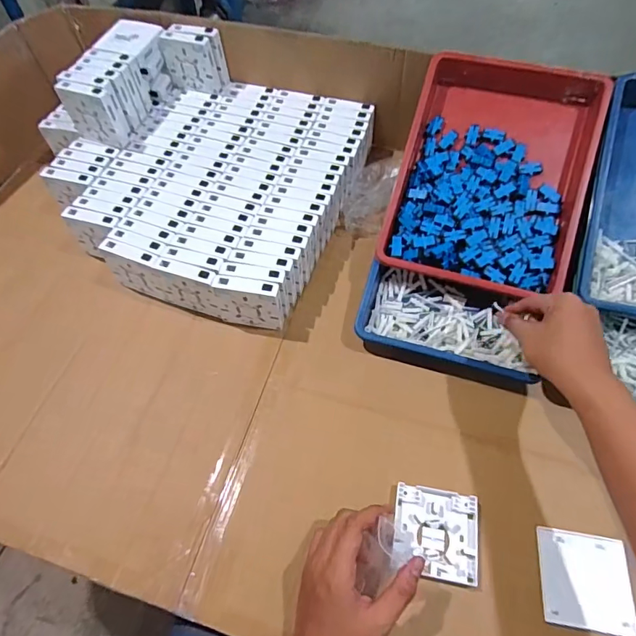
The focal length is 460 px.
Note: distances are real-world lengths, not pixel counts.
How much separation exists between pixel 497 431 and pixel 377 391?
15.3 centimetres

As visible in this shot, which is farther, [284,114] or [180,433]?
[284,114]

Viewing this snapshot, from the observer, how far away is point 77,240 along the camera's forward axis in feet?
2.273

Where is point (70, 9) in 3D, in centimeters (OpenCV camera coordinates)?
(-44.7, -55.8, 81.0)

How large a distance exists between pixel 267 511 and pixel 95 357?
0.323 m

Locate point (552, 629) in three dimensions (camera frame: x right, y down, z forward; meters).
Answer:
(0.229, 0.304, 0.452)

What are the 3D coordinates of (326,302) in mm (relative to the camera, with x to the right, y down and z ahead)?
(12, -23, 663)

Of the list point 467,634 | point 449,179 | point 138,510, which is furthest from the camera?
point 449,179

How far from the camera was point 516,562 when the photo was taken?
48.0 cm

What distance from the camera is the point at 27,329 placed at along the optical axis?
25.78 inches

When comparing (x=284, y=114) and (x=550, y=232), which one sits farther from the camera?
(x=284, y=114)

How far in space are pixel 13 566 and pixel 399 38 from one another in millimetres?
2627

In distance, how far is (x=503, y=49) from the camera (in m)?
2.065

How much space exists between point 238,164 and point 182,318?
251mm

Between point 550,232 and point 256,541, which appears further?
point 550,232

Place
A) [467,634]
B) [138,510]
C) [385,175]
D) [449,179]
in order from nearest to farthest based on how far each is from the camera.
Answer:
[467,634] → [138,510] → [449,179] → [385,175]

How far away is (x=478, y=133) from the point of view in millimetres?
646

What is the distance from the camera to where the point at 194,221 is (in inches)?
25.14

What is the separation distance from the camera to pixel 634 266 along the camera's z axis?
584 mm

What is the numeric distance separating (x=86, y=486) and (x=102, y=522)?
51mm

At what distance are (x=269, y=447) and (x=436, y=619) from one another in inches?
9.80

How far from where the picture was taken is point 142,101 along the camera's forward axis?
2.456 feet

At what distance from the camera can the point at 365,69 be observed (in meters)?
0.726
